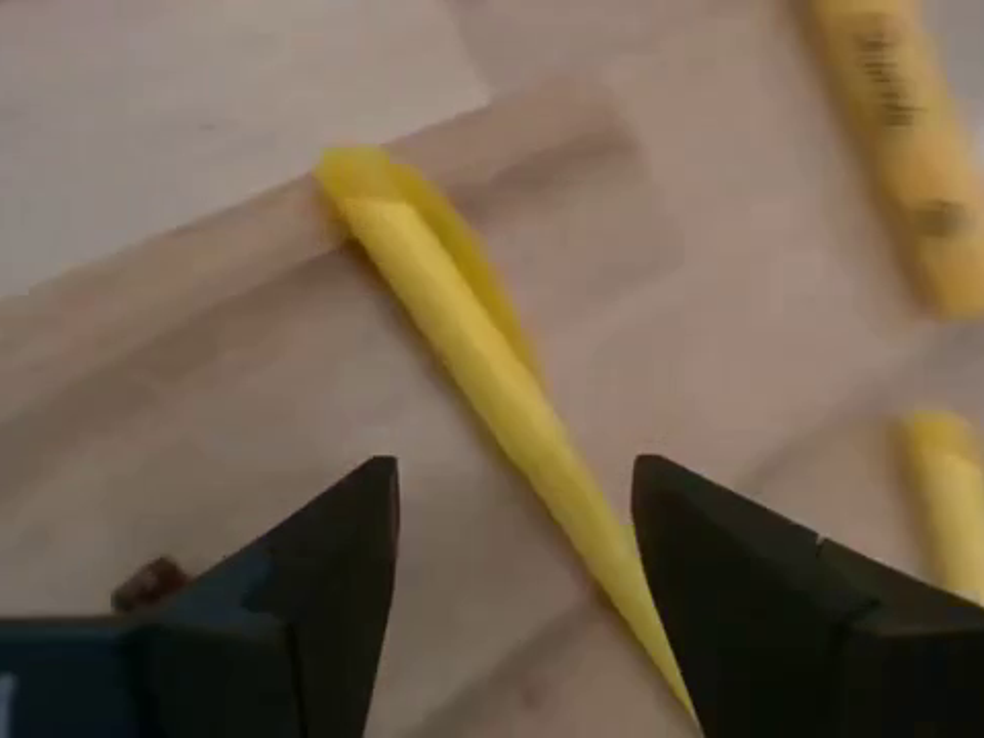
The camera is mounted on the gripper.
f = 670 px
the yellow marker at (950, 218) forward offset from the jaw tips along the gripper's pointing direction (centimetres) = 5.9
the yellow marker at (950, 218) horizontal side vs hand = right
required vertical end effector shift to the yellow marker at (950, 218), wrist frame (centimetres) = up 3.8
